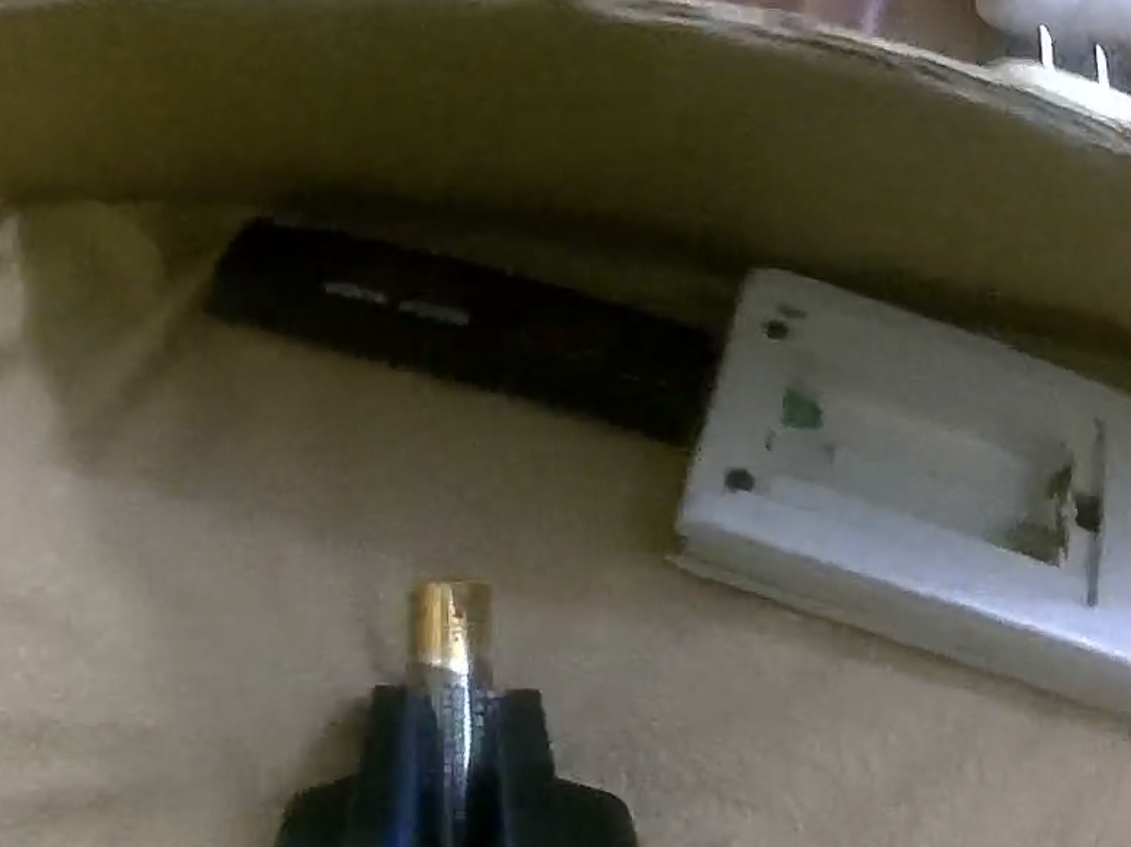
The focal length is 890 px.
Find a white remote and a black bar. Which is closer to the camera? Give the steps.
White remote: at (1018, 519), depth ≈ 10.4 cm
Black bar: at (454, 346), depth ≈ 12.9 cm
Depths: 10.4 < 12.9
Closer to the camera: white remote
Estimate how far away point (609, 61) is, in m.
0.075
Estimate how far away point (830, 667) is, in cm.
11.3
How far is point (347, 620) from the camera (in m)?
0.123
